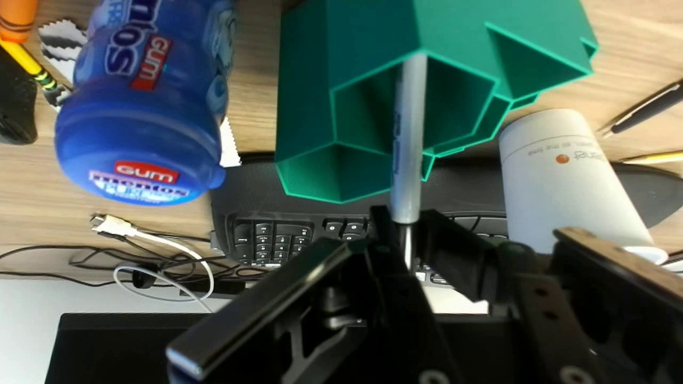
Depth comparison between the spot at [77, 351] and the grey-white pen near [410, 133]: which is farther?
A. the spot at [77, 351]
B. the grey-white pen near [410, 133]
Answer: A.
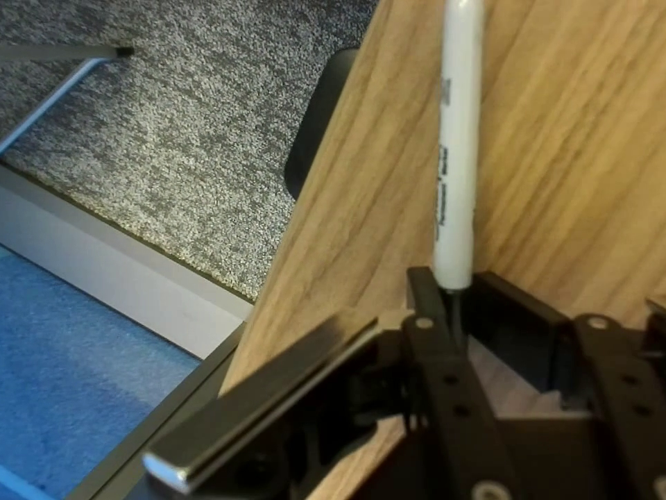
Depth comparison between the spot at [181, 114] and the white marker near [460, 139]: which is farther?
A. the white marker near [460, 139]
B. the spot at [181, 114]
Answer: B.
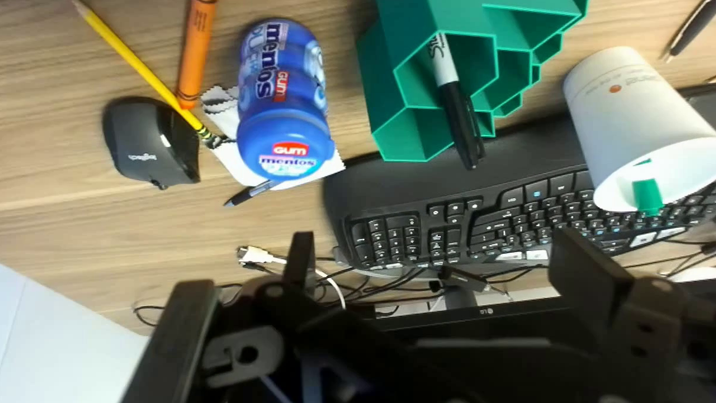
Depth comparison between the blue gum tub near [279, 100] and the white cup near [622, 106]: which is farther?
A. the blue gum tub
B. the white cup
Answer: B.
